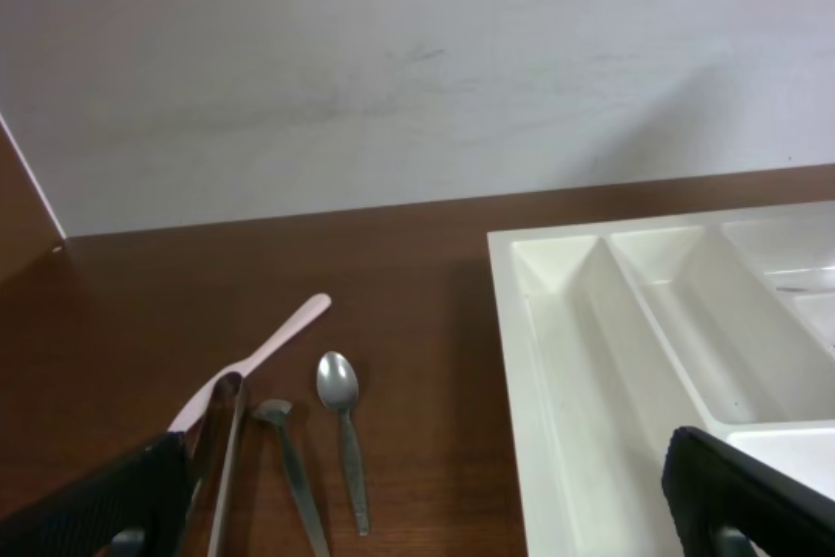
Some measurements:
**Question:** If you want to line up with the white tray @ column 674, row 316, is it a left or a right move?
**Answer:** I'd say right.

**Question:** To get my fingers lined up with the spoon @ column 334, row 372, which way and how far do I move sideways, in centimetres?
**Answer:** Looks like 6.4 cm left.

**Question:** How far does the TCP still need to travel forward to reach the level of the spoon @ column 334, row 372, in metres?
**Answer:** Estimated 0.200 m.

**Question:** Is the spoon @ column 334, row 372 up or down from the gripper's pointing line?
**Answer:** Move the gripper down.

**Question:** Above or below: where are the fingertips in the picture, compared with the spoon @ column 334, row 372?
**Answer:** In the picture, the fingertips are below the spoon @ column 334, row 372.

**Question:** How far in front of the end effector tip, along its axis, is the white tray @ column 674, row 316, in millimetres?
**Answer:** Estimated 260 mm.

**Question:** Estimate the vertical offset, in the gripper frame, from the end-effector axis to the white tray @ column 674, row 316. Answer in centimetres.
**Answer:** You'd move 12.1 cm down.

